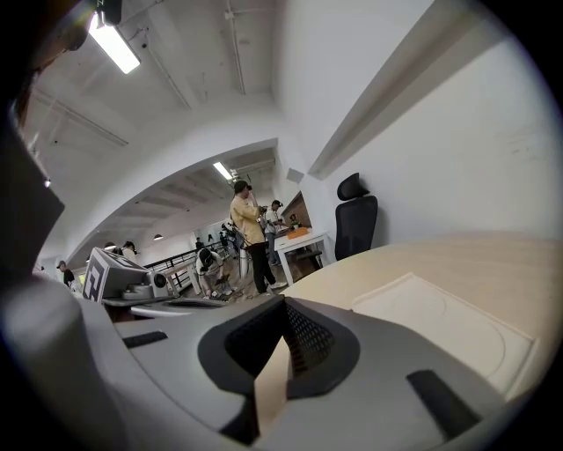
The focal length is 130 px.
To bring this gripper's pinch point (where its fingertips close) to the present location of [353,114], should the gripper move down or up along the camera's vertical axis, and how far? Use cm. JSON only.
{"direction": "up", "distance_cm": 72.5}

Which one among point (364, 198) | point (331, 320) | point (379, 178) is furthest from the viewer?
point (364, 198)

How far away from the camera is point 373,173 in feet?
2.59

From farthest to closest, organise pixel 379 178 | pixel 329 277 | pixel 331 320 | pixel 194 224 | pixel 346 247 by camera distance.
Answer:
pixel 194 224, pixel 346 247, pixel 379 178, pixel 329 277, pixel 331 320

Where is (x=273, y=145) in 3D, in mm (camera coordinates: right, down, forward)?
(-152, -1277, 1911)

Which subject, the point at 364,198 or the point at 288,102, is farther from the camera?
the point at 288,102

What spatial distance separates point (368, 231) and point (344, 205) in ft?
1.35

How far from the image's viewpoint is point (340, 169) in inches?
45.76

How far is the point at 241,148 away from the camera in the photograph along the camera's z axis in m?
1.72

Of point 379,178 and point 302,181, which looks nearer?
point 379,178

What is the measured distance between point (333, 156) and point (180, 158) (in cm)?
208.3

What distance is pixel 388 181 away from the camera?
2.256 ft

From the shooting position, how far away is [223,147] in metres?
1.64

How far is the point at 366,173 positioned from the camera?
0.85 m

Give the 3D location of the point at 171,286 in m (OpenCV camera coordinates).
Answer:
(-2.672, 1.445, 2.509)

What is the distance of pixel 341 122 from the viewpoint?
2.254ft

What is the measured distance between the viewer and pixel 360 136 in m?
0.76

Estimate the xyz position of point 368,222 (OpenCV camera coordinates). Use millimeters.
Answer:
(590, -30, 831)

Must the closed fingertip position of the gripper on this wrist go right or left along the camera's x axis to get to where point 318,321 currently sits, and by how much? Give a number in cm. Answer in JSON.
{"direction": "right", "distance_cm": 2.8}

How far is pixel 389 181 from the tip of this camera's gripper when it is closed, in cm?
94.4

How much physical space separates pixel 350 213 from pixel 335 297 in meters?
0.89

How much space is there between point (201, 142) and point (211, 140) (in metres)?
0.16

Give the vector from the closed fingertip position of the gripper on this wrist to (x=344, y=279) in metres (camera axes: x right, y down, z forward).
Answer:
(0.228, 0.136, 0.329)

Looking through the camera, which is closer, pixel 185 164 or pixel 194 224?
pixel 185 164

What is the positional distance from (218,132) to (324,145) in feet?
5.32

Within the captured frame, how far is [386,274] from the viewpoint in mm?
361

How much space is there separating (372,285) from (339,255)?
859mm
